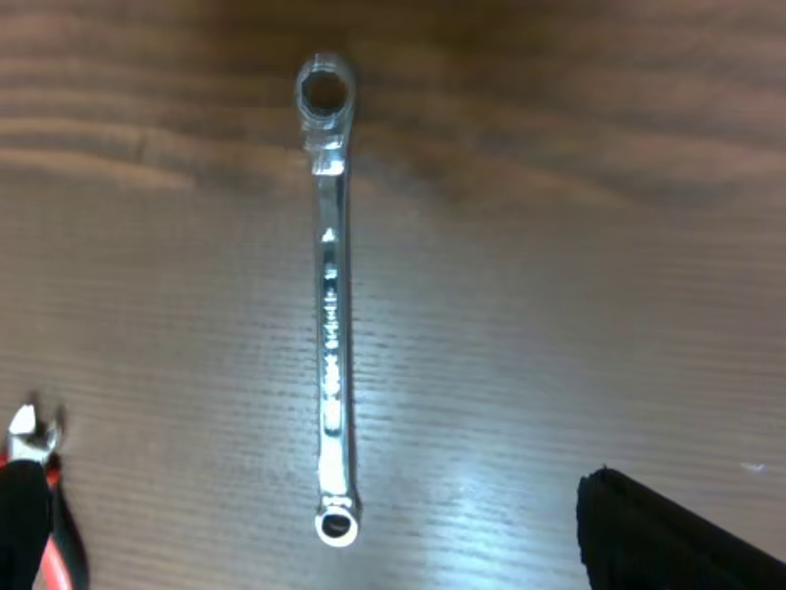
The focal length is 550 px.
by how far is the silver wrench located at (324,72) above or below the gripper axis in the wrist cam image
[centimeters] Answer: up by 6.2 cm
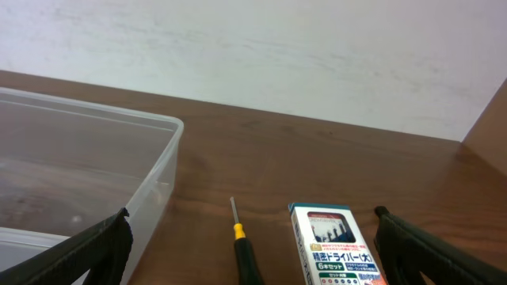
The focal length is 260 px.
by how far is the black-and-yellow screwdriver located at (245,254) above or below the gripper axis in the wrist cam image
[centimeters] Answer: down by 15.3 cm
